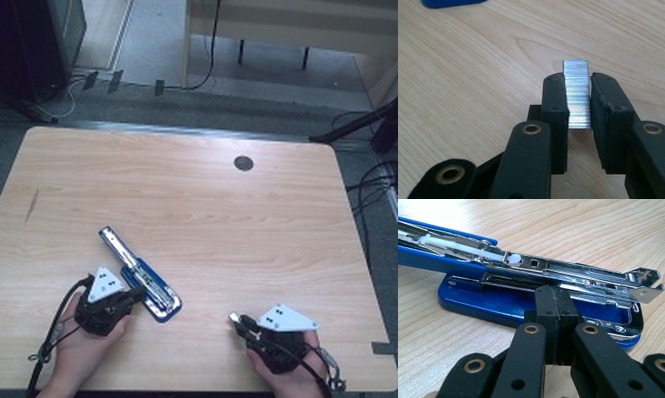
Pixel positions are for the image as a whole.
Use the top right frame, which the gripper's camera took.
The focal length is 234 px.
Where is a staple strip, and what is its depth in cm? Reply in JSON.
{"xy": [577, 93], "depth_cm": 9.4}
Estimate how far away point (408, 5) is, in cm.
17.5
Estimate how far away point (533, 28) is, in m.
0.155
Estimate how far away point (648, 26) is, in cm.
15.0
